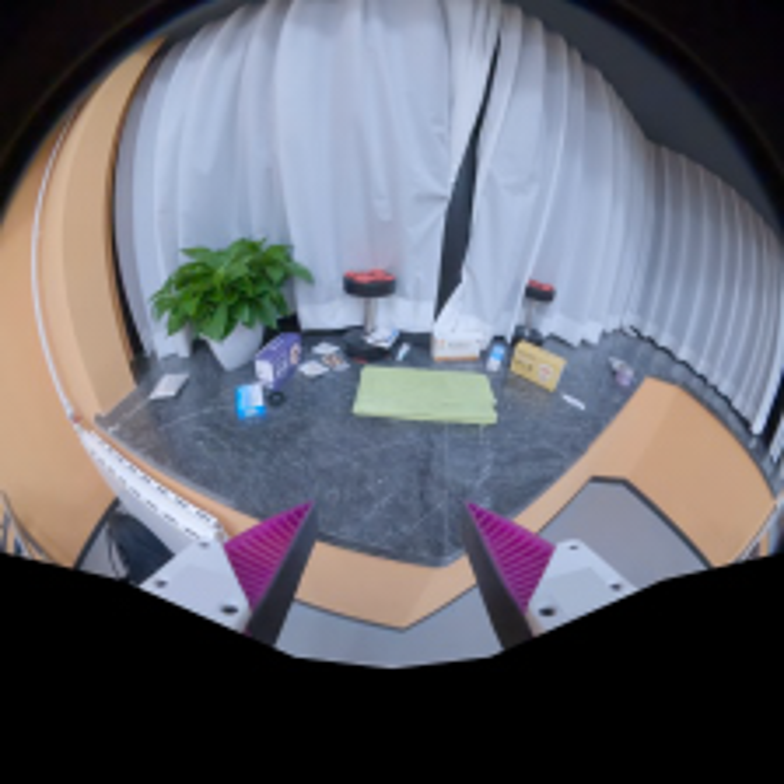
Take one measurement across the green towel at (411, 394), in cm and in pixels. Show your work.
Actual size ≈ 37.2 cm
Opposite edges: (358, 391), (495, 399)
Size in the image = √((495 − 358)² + (399 − 391)²) = 137 px
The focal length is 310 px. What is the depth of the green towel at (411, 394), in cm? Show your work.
Distance = focal length × actual size ÷ size in the image = 310 × 37.2 ÷ 137 = 84.2 cm
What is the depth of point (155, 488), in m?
0.596
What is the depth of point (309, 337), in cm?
109.2
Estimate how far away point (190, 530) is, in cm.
53.0
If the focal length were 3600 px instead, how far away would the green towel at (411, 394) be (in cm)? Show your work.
Distance = focal length × actual size ÷ size in the image = 3600 × 37.2 ÷ 137 = 977.5 cm
